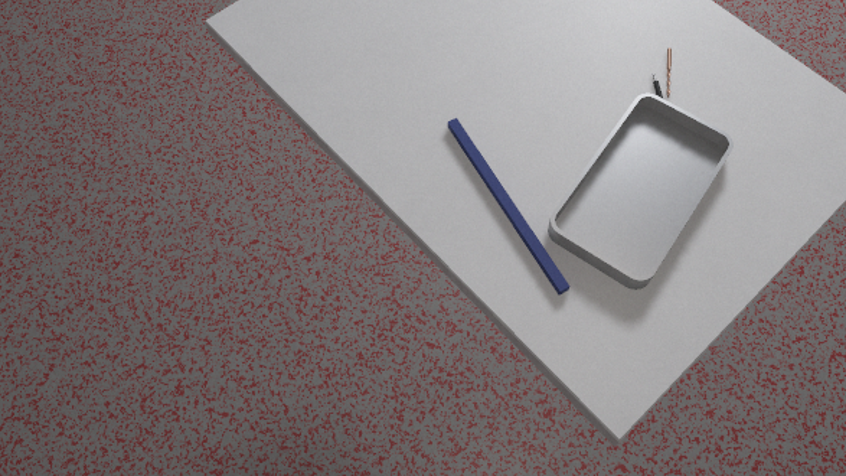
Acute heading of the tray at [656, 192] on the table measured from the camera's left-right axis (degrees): 53
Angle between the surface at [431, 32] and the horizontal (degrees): 0
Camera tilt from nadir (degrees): 25
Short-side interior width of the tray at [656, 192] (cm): 12.2
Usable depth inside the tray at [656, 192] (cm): 2.2
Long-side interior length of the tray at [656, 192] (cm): 22.6
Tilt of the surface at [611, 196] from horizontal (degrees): 0
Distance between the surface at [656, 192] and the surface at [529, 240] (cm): 17.1
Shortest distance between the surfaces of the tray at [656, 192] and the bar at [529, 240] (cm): 1.7
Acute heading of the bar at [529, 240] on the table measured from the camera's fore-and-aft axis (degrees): 23
